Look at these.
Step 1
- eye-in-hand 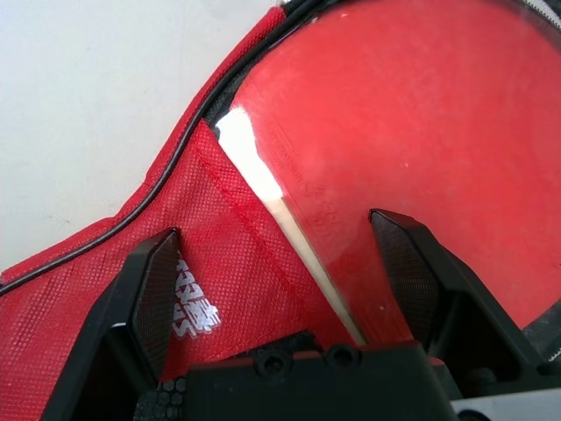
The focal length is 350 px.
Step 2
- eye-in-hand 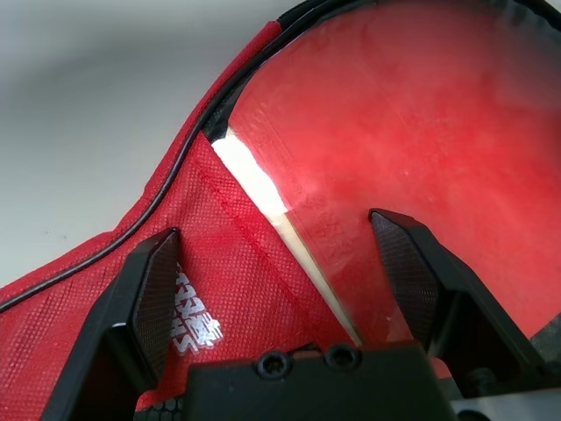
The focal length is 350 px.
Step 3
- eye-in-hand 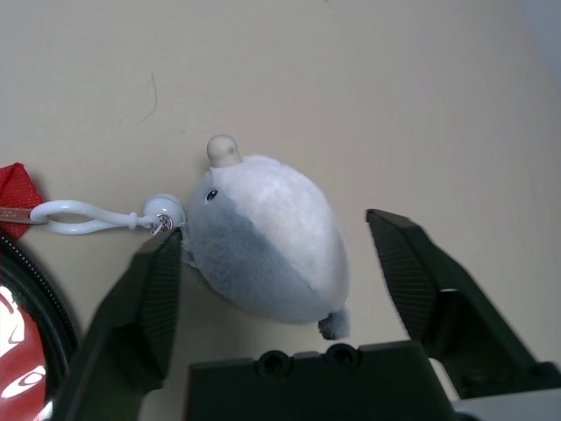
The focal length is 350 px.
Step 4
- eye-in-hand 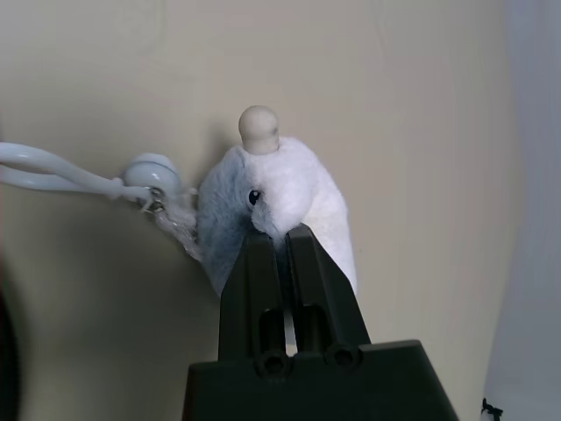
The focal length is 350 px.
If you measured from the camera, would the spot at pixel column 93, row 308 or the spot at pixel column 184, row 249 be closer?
spot at pixel column 93, row 308

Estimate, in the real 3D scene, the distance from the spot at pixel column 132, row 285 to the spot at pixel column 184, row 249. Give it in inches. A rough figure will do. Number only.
1

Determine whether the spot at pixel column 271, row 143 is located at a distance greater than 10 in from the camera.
No

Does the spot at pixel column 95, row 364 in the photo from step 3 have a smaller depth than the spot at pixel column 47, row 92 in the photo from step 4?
Yes

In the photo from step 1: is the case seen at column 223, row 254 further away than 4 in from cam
Yes

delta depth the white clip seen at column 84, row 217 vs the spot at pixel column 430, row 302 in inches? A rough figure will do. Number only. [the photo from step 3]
3

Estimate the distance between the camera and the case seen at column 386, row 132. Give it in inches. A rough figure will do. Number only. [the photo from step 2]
6

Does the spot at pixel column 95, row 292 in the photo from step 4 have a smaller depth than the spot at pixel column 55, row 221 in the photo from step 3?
Yes

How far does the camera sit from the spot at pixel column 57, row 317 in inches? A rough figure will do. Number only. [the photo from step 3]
6

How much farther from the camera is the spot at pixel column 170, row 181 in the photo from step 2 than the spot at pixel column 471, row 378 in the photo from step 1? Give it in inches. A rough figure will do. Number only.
3

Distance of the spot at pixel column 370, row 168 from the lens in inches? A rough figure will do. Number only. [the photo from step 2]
6

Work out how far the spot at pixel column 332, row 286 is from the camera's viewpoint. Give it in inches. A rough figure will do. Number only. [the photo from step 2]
6

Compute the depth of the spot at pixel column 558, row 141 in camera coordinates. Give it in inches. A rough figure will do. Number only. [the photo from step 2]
6

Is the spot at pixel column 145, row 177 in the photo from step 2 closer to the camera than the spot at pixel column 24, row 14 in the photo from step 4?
No

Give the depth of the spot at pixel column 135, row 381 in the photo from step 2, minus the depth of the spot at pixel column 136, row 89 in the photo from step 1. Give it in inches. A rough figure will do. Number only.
-2

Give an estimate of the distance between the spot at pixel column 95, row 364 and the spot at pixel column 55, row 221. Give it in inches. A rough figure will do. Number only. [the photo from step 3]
4

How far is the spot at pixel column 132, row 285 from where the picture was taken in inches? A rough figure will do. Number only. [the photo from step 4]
5

